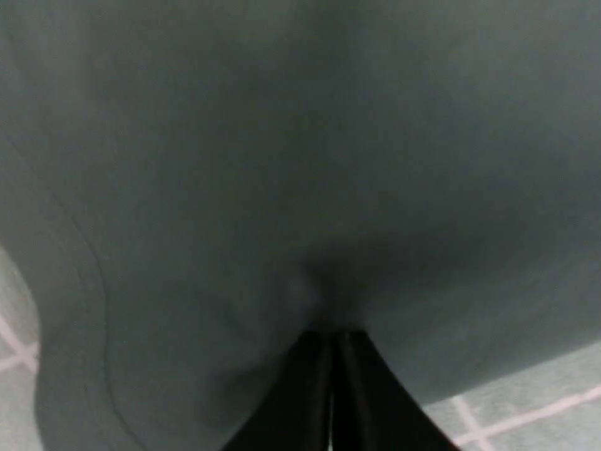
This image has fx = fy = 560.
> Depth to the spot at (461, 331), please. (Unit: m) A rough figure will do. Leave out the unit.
0.13
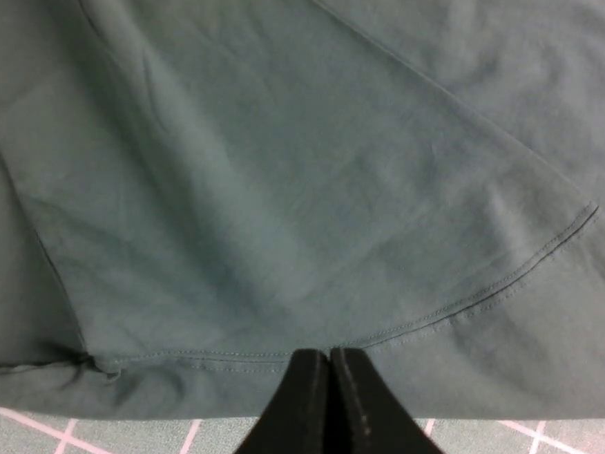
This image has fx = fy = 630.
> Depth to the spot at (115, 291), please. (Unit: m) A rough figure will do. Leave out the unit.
0.26
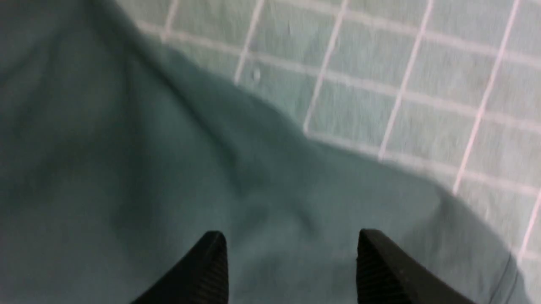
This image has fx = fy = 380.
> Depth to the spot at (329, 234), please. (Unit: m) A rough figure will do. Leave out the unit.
0.22
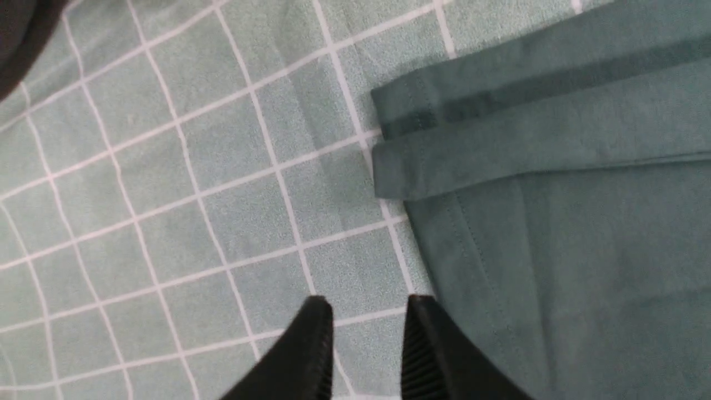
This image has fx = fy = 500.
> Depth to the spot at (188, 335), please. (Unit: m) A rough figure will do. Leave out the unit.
0.27
